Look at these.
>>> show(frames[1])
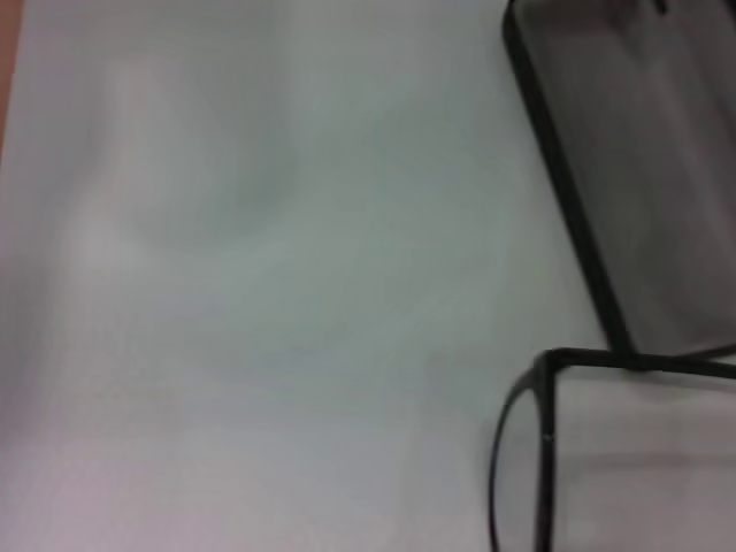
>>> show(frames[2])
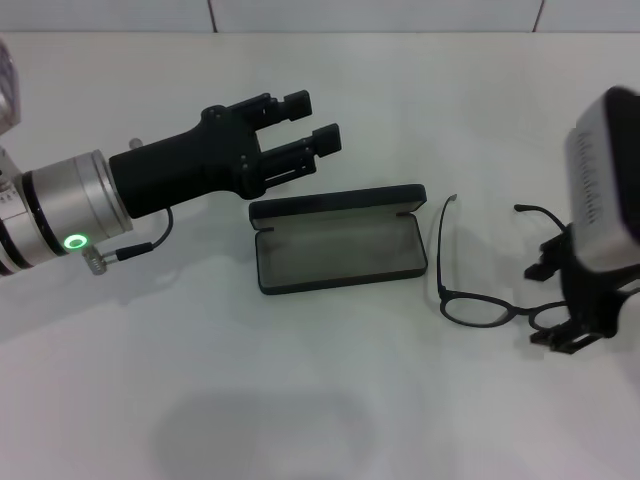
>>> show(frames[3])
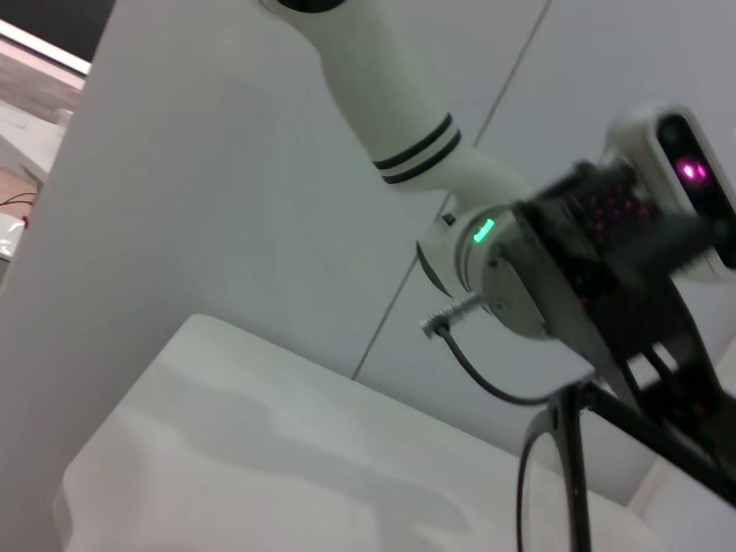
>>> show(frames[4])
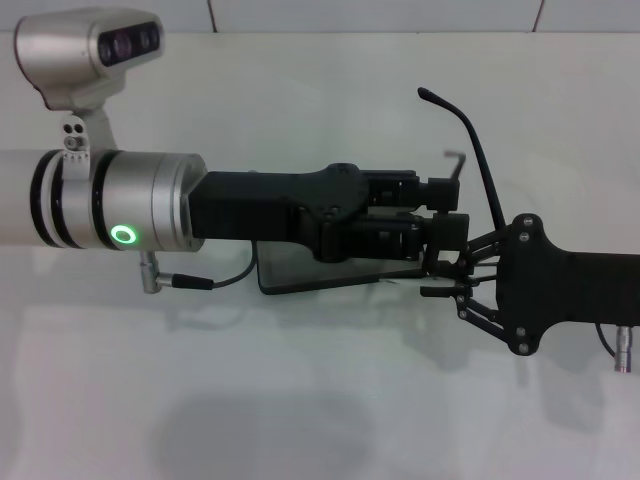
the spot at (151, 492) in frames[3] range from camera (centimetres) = 43
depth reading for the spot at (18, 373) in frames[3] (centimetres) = 77
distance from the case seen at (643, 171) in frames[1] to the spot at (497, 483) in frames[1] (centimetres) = 14
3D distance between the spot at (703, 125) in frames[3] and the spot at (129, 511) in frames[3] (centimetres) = 69
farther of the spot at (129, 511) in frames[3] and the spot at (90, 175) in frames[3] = spot at (90, 175) in frames[3]
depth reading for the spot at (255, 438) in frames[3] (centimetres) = 55
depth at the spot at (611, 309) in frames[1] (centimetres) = 26
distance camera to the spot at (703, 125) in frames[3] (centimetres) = 77
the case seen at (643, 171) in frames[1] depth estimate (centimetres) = 28
